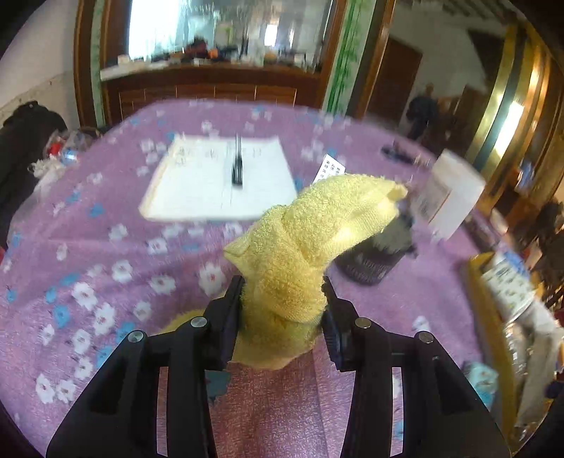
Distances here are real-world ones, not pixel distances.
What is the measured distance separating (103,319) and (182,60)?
119.8 cm

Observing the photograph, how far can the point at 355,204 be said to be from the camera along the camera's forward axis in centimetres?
8.6

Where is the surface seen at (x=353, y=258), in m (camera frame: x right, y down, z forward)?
(0.063, 0.024, 0.178)

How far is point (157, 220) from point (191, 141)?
17.9 centimetres

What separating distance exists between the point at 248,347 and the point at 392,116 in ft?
17.60

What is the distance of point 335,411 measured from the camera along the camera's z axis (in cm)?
10.5

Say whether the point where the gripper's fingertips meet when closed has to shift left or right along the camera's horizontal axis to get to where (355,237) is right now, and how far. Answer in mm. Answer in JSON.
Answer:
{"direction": "right", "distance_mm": 32}

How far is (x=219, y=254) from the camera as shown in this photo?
17.9 centimetres

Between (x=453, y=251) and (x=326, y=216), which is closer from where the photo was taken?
(x=326, y=216)

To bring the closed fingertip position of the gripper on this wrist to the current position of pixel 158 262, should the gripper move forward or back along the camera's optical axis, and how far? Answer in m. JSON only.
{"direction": "forward", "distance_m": 0.030}

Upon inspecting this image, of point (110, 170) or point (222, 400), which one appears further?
point (110, 170)

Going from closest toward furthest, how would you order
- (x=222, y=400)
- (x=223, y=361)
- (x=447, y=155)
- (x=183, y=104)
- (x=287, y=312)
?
(x=223, y=361), (x=287, y=312), (x=222, y=400), (x=447, y=155), (x=183, y=104)

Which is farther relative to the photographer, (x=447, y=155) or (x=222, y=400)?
(x=447, y=155)

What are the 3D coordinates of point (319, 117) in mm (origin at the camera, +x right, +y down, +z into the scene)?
(103, -290, 498)

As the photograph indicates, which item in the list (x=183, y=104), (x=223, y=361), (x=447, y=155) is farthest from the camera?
(x=183, y=104)

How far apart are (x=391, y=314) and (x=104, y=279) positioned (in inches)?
9.79

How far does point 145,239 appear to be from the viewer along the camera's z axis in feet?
0.57

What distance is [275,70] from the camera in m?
0.82

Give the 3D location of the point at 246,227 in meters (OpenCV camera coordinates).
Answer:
(-0.031, -0.003, 0.205)

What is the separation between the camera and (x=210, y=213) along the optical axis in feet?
0.69

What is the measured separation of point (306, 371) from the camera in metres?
0.12

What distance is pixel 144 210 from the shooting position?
195 mm

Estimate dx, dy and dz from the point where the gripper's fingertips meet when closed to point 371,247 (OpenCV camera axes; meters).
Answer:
(0.073, -0.021, 0.031)

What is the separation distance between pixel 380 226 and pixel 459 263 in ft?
0.80

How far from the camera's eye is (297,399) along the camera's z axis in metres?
0.11

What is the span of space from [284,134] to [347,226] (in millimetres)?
343

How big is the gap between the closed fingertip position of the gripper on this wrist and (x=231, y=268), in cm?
5.8
